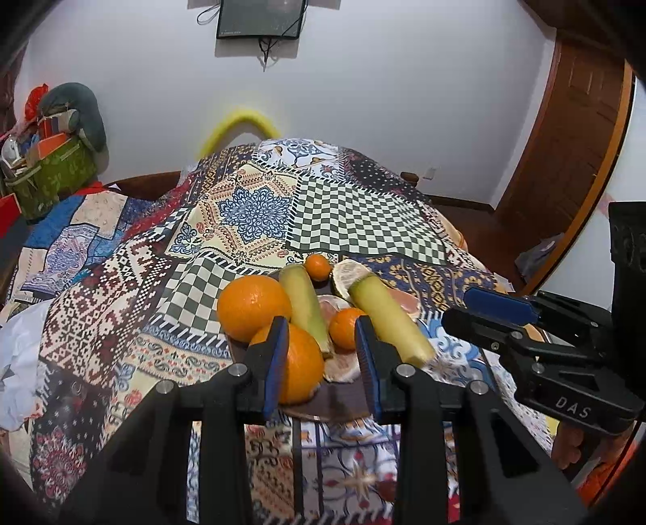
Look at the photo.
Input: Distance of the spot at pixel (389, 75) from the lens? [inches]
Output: 41.8
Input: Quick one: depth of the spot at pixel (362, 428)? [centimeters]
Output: 17.6
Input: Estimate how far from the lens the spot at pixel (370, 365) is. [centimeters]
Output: 8.3
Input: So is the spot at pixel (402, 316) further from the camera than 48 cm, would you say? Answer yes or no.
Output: no
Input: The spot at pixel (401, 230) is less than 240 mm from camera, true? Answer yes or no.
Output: no
